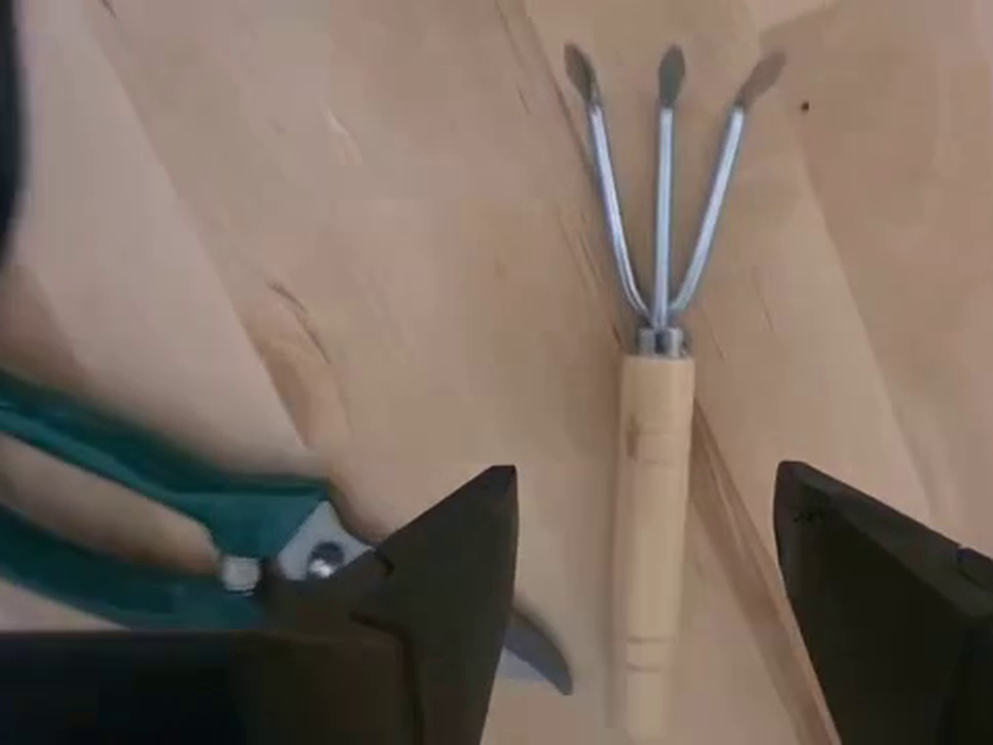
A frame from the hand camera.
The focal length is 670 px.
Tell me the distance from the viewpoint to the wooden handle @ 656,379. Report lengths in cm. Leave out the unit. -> 15.6
